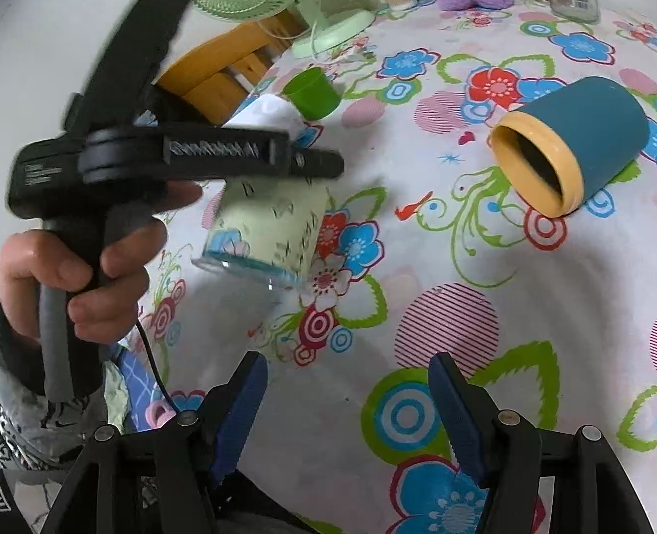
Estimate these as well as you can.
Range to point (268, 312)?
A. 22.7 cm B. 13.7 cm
A
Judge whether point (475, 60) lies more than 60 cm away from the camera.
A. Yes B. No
B
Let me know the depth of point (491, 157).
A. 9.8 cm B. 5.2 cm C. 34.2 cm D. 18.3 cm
D
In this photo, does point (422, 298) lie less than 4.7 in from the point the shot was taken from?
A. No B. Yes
A
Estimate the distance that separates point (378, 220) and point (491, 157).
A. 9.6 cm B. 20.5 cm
A
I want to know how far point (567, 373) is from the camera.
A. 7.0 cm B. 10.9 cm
B
